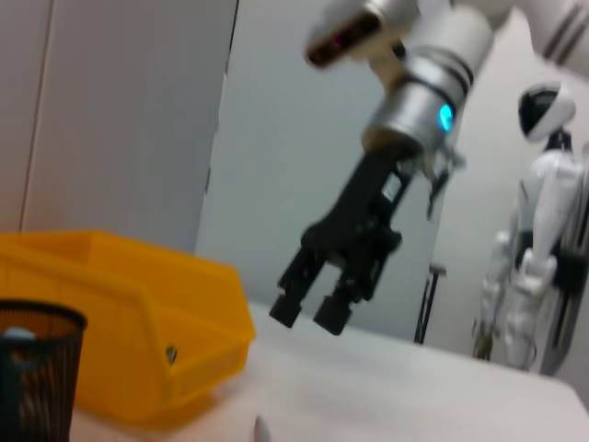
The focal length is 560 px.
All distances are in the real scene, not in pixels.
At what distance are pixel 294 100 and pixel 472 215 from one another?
1.875 metres

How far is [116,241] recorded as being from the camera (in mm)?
601

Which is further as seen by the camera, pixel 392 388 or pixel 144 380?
pixel 392 388

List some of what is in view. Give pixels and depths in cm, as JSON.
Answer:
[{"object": "trash can", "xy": [39, 382], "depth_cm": 34.0}]

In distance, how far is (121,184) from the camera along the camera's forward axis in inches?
27.57

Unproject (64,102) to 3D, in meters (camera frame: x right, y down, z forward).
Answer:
(-0.228, -0.123, 0.579)

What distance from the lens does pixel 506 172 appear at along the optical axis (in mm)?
2532

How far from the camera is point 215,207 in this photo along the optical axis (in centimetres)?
93.3

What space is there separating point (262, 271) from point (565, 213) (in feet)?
4.249

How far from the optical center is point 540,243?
1.807m

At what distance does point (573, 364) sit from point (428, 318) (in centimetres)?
67.6

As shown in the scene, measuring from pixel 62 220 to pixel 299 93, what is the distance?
0.446 metres

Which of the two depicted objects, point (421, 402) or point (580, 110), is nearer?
point (421, 402)

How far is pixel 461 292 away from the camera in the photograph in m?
2.593

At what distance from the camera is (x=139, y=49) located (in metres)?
0.680

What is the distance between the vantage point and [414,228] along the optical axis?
92.7 centimetres

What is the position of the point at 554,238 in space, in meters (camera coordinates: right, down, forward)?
(0.851, 0.051, 1.806)

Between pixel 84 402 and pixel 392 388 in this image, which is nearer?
pixel 84 402
